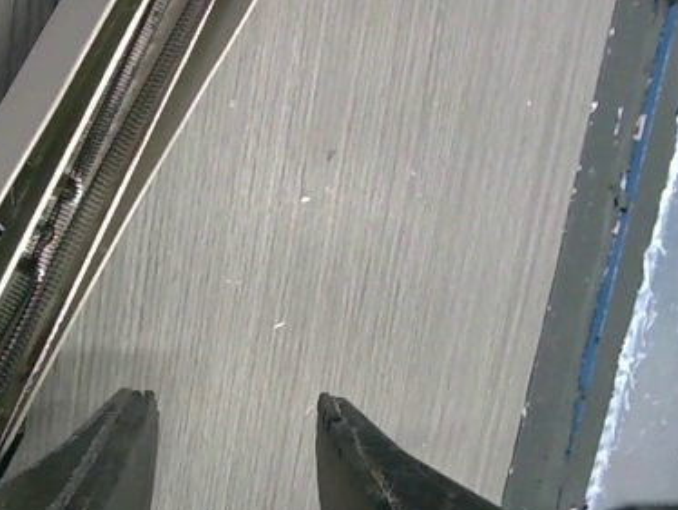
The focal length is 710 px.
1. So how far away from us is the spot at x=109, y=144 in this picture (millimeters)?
About 118 millimetres from the camera.
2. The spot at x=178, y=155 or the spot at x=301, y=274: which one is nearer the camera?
I'd say the spot at x=178, y=155.
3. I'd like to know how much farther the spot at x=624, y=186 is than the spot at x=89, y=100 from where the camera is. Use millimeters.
260 millimetres.
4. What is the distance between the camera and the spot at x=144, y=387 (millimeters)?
162 millimetres or so.
